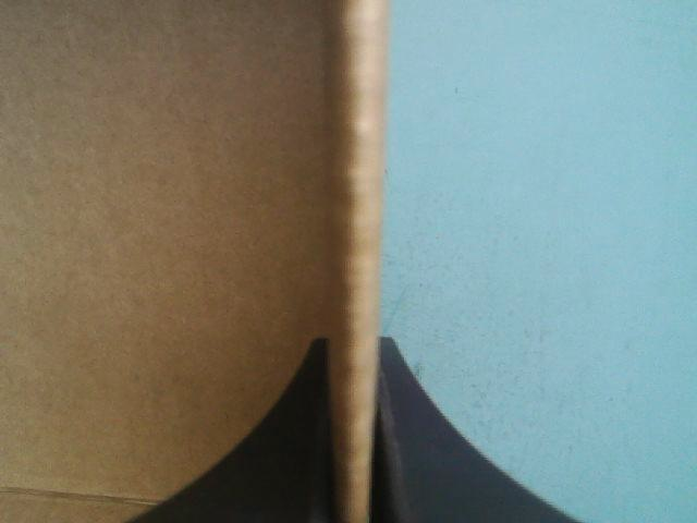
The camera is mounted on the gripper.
| Distance (the surface at column 447, row 344, the surface at column 539, row 292) | 79 millimeters |
| the surface at column 640, row 183 depth value | 416 millimeters |
| the surface at column 684, row 165 depth from viewpoint | 422 millimeters |
| the surface at column 539, row 292 depth from viewpoint | 391 millimeters |
| the surface at column 447, row 344 camera distance | 379 millimeters |
| depth to the surface at column 683, row 299 | 395 millimeters |
| the surface at column 562, row 38 or the surface at column 516, row 508 in front | the surface at column 516, row 508 |
| d(the surface at column 640, row 183, the surface at column 684, row 165) | 40 millimeters |
